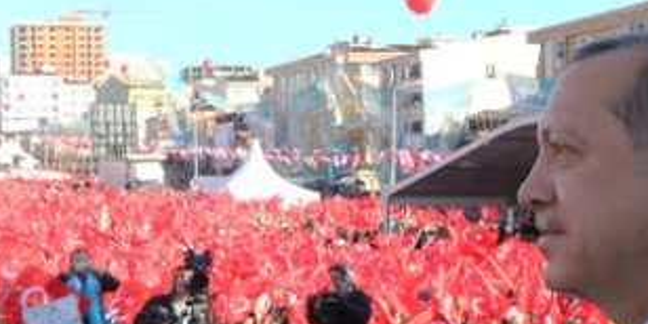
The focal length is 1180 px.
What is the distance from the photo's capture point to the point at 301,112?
7760 cm

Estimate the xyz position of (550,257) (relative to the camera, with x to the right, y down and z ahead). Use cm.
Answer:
(27, 12, 147)

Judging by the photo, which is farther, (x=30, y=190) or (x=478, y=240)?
(x=30, y=190)

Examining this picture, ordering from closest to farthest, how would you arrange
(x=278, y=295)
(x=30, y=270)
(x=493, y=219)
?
(x=30, y=270), (x=278, y=295), (x=493, y=219)

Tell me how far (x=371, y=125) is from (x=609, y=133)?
61158mm

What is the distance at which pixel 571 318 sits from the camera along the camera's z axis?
1135 cm

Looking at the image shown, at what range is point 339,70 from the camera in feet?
250

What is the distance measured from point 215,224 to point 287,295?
9.34 meters

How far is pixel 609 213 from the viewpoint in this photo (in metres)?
1.42

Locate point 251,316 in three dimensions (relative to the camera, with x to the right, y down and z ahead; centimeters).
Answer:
(-74, 157, 1195)

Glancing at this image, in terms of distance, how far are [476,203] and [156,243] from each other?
609 cm

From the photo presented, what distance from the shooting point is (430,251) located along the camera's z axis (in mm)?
16319

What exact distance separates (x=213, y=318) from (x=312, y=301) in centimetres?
278

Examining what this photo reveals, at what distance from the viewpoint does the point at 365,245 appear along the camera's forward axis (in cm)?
1752

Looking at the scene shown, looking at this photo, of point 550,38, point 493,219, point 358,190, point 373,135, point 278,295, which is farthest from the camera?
point 550,38

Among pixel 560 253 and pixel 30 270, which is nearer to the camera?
pixel 560 253

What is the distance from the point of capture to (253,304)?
12450mm

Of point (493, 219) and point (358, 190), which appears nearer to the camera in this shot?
point (493, 219)

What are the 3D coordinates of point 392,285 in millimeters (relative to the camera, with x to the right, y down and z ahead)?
(705, 1283, 12418)

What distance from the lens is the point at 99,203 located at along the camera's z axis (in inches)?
1110

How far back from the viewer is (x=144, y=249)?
17004mm

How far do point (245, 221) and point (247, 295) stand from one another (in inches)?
434

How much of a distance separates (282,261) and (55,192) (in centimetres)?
1991
